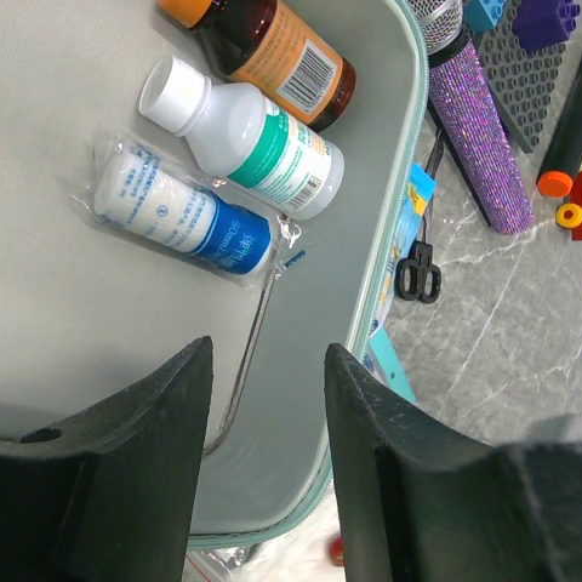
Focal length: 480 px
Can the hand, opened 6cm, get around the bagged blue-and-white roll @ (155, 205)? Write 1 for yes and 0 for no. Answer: 1
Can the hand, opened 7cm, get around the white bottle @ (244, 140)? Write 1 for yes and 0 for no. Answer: 1
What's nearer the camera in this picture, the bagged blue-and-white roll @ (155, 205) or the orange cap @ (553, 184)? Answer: The bagged blue-and-white roll
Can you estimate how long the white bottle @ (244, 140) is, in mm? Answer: 103mm
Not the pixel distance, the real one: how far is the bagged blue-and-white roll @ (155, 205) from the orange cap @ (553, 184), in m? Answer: 0.459m
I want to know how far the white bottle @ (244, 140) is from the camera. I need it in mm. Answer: 211mm
